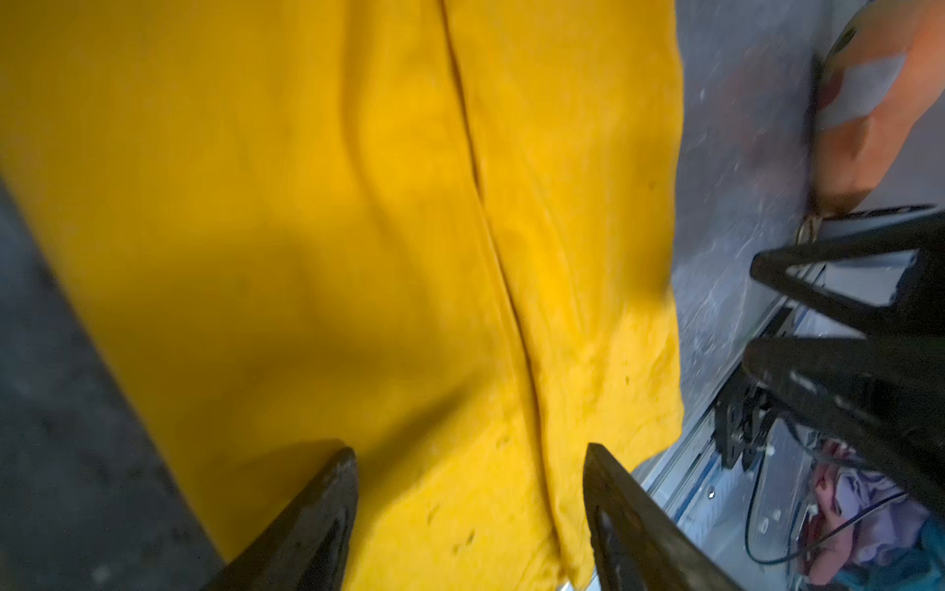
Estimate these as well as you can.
on the wrist cam picture how far up or down is the cloth at (x=346, y=206) from where the fingers aim Answer: up by 0.065 m
Sideways adjustment for the cloth at (x=346, y=206)? Answer: left by 0.034 m
